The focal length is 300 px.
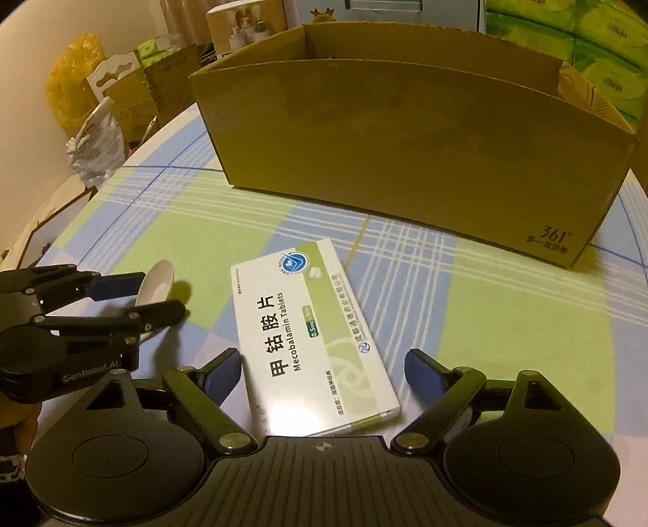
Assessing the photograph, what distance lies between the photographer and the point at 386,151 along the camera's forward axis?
188 mm

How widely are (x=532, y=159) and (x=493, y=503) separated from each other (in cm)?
18.3

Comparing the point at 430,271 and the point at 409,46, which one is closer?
the point at 430,271

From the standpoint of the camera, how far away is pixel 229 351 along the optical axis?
120 mm

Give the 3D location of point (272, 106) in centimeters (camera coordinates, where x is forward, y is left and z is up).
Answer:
(19.2, 3.6, 12.6)

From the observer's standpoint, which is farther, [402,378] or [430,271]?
[430,271]

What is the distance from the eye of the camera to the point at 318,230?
24.0cm

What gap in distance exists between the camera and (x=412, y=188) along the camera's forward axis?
204 mm

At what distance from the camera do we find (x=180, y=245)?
25.2 cm

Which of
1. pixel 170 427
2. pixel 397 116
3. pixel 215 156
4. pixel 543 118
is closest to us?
pixel 170 427

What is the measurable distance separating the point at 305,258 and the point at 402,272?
0.077 m

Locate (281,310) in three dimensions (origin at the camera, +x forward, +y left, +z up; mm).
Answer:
(149, 20, -16)

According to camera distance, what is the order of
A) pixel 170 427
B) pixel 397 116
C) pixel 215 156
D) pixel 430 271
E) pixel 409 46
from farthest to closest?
1. pixel 215 156
2. pixel 409 46
3. pixel 430 271
4. pixel 397 116
5. pixel 170 427

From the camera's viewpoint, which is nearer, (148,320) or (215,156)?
(148,320)

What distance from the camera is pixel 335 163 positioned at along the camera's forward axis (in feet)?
0.708

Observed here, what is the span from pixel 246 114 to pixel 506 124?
0.607 ft

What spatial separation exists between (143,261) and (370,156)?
21.9cm

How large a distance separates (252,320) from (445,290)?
0.129 metres

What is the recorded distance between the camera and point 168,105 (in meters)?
0.888

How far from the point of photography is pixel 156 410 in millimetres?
80

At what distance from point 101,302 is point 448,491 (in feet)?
0.953

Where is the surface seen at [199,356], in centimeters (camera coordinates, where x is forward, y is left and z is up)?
(18.6, 8.2, -5.2)

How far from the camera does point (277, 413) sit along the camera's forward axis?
0.393ft
